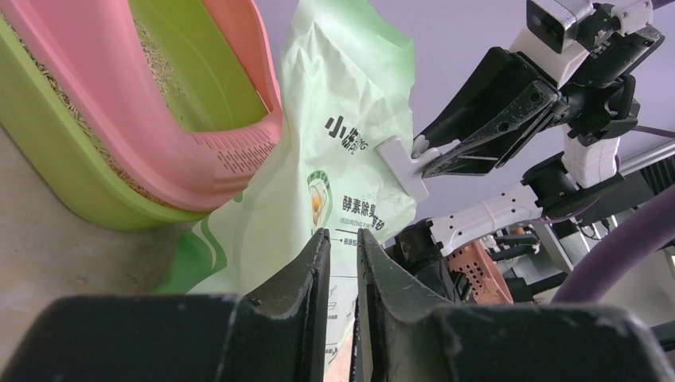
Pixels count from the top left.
Along the tool's pointing axis, how far past the tip is the litter box seen at (66, 153)?

7.9 cm

Robot, how far forward along the tool axis is the bag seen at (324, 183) from your fingertips?

6.4 cm

How far is the bag displaced sideways from the gripper fingers?

1.2 cm left

Figure out whether the litter box seen at (66, 153) lies left or right of the hand.

left

